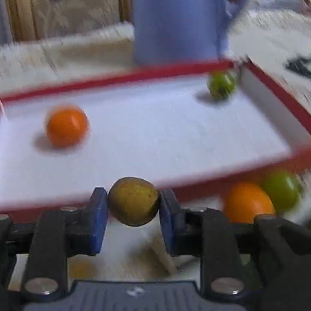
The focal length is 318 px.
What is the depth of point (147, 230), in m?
0.227
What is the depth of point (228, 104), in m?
0.369
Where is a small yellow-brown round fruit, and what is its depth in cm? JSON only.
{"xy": [134, 201], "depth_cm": 13.4}
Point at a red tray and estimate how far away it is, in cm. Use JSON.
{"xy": [284, 105], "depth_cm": 32.1}
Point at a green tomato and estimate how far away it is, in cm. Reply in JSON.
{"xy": [222, 84], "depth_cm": 35.8}
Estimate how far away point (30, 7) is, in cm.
82.3
